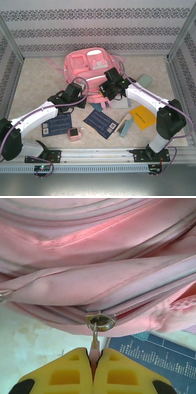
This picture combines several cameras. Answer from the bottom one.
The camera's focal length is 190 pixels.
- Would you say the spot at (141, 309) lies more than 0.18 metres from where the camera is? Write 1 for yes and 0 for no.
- 0
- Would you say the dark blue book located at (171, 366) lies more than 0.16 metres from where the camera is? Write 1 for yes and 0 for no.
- 1
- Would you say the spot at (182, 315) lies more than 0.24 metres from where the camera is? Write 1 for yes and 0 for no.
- 0
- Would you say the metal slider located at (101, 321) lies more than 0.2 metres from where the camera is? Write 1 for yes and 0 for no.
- 0
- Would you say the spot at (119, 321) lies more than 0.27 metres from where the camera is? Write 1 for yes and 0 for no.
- 0
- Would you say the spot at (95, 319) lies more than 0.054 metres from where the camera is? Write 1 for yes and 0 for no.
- 1
